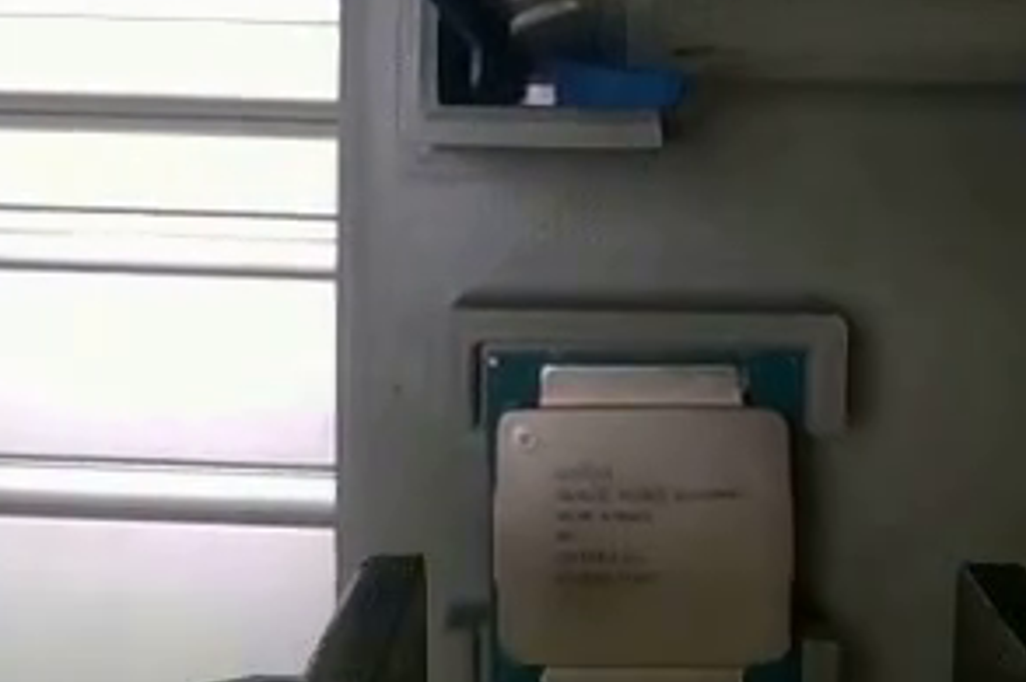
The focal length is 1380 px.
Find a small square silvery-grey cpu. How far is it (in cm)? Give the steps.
Position in the image: (642, 522)
Endpoints: (495, 538), (793, 538)
Size in pixels = 793 - 495 = 298 px
True size ≈ 4.2 cm
Distance = focal length * true size / size in pixels = 1380 * 4.2 / 298 = 19.4 cm
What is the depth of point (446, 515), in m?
0.210
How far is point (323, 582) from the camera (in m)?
0.218
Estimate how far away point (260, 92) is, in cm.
21.5
